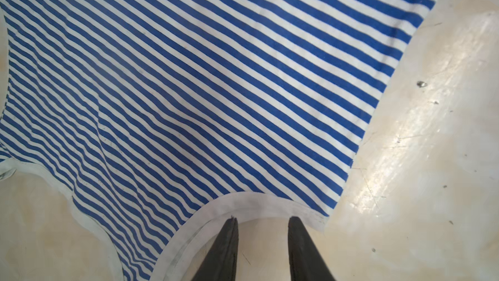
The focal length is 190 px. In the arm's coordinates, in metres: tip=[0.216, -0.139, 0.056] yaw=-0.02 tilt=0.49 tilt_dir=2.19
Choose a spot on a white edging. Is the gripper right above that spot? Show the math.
White edging: pixel (251, 204)
Going straight down, the gripper lands at: (277, 191)
Gap right in the image ≈ -0.021 m
Gap up in the image ≈ -0.012 m
Image right, in the arm's axes = (cos(yaw), sin(yaw)) = (cos(-0.02), sin(-0.02)) = (1.000, -0.020)
Image up, in the arm's axes = (-sin(yaw), cos(yaw)) = (0.020, 1.000)
Move = gap right · image right + gap up · image up = -0.021 · (1.000, -0.020) + (-0.012) · (0.020, 1.000) = (-0.021, -0.012) m
Target = tip + move = (0.216, -0.139) + (-0.021, -0.012) = (0.195, -0.151) m
Length of the move = √((-0.021)² + (-0.012)²) = 0.024 m
Lined up (within 0.02 m)? 0.024 ≥ 0.02, so no
